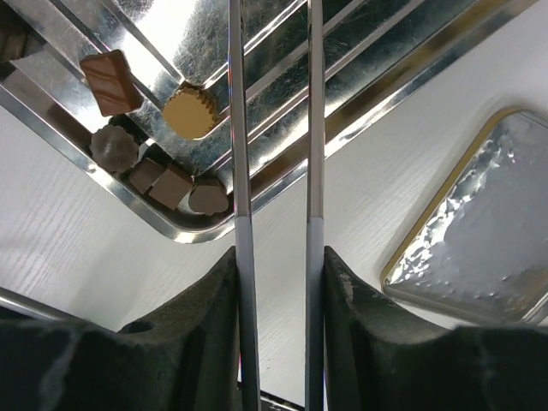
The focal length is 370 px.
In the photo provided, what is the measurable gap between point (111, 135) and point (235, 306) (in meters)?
0.156

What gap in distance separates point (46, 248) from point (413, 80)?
29.0 centimetres

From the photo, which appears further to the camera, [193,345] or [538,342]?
[193,345]

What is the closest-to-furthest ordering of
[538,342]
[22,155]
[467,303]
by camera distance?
[538,342] → [22,155] → [467,303]

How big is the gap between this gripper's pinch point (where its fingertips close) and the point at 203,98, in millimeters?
122

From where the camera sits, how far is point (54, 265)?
0.961 feet

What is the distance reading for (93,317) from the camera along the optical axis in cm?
32.2

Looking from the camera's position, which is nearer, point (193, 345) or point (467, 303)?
point (193, 345)

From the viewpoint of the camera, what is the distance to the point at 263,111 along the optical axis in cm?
24.3

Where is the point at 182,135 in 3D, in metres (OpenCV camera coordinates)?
(-0.056, -0.043, 0.229)

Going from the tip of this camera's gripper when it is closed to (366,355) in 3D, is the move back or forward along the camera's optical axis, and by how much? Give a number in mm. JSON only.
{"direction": "back", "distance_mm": 87}

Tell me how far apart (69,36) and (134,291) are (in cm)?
19.5

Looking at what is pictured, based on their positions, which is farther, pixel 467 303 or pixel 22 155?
pixel 467 303

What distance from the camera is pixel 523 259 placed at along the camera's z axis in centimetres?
32.0

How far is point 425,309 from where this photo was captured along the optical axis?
1.126 ft

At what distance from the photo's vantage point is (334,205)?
0.928ft

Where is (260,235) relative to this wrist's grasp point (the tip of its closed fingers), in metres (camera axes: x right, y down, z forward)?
(-0.014, 0.005, 0.142)

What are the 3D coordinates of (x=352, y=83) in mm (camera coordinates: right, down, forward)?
(51, -79, 237)

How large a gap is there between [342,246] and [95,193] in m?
0.190

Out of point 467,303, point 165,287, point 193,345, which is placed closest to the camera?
point 193,345

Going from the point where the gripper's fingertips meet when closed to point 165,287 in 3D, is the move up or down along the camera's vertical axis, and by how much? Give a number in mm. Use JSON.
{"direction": "down", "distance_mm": 49}

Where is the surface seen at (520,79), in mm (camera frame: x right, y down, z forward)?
(167, -86, 243)

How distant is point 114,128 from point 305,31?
0.421ft

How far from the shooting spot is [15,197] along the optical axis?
0.262 meters

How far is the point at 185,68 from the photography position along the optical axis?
0.742 feet

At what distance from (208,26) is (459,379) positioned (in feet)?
0.735

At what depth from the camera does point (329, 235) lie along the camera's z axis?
0.296 meters
